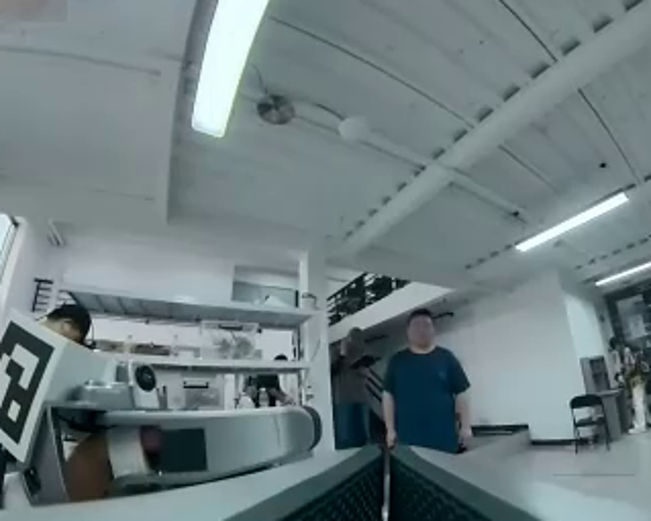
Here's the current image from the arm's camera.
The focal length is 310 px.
please estimate depth for the spot at column 574, row 154
(Unit: cm) Round it. Leave out the unit.
214
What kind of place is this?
An indoor workshop or lab-like space.
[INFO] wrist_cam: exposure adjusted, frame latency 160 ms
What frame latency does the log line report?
The log reports a frame latency of 160 ms.
The person seen at column 423, row 395 and the spot at column 419, row 276: which is further from the camera?
spot at column 419, row 276
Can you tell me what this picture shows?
It shows a wide-angle, upward-tilted view of an indoor space with a white ceiling and bright strip lights, shelves on the left, and a person in a dark blue T-shirt standing near the middle.
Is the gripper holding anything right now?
Nothing that I can see.
